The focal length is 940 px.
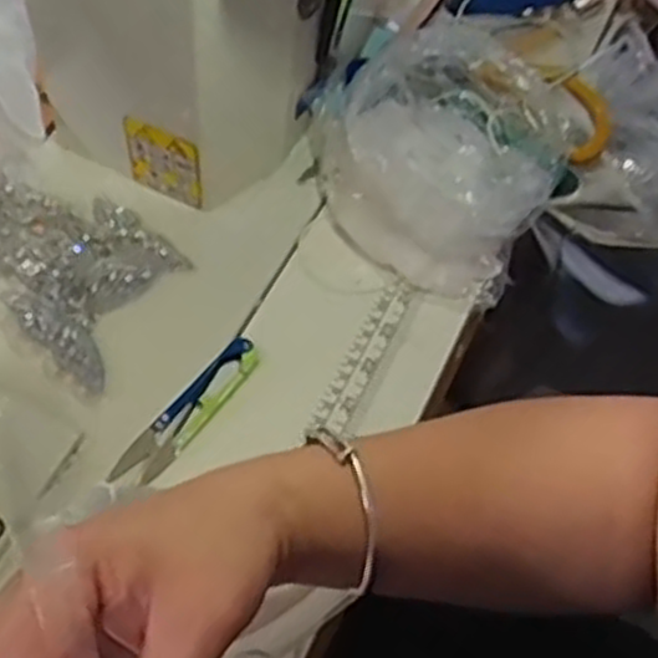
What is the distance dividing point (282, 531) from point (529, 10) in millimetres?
469

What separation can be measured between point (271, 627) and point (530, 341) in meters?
0.345

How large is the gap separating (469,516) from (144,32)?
284mm

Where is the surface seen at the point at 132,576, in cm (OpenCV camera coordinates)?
(-5.9, 7.4, 29.1)

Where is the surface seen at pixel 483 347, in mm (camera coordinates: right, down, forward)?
(115, 14, 705)

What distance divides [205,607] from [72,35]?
0.327 meters

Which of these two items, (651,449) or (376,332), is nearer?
(651,449)

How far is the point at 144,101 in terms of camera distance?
1.687 ft

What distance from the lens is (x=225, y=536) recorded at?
12.24 inches

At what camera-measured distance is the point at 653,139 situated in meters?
0.619

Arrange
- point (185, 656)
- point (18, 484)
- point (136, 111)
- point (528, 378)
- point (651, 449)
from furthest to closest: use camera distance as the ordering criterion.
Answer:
1. point (528, 378)
2. point (136, 111)
3. point (18, 484)
4. point (651, 449)
5. point (185, 656)

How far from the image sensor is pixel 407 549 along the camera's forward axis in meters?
0.365

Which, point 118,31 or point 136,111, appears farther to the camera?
point 136,111

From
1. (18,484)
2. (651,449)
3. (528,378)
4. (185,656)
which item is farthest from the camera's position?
(528,378)

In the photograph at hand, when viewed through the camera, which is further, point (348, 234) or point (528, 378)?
point (528, 378)

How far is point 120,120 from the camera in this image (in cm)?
53.8

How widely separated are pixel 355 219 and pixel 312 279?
43 millimetres

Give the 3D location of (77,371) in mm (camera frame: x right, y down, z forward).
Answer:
(-133, 22, 504)

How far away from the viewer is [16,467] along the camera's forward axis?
481 millimetres

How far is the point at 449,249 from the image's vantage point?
1.750 feet

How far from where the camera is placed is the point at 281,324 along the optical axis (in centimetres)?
53.7

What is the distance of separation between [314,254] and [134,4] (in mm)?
179

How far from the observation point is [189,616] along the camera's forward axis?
0.288 m
